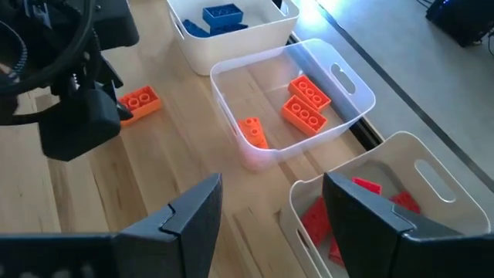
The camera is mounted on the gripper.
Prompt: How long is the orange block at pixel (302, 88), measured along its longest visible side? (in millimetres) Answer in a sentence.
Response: The physical length of the orange block at pixel (302, 88) comes to roughly 66 millimeters.

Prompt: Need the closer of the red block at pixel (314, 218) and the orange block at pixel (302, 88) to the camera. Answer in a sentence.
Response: Looking at the red block at pixel (314, 218) and the orange block at pixel (302, 88), the camera sits closer to the red block.

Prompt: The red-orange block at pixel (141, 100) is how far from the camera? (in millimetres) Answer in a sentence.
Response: The camera is separated from the red-orange block at pixel (141, 100) by 352 millimeters.

